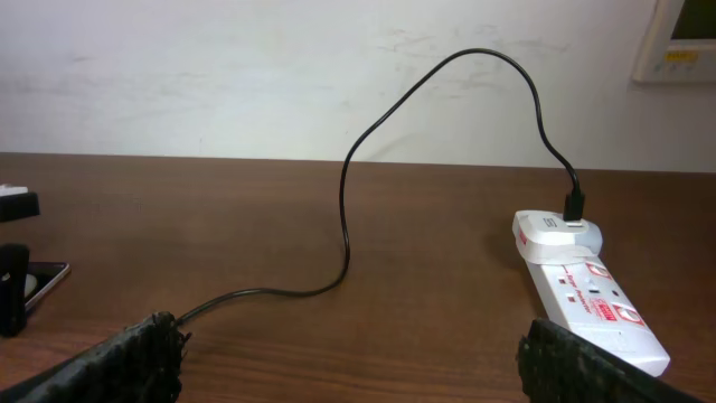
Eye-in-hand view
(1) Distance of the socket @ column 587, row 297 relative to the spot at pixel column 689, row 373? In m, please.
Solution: 0.083
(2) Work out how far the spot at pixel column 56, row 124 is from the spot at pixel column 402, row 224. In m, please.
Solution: 0.660
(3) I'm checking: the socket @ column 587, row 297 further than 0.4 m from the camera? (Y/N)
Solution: N
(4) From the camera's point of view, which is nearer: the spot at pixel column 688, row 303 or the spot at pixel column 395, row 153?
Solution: spot at pixel column 688, row 303
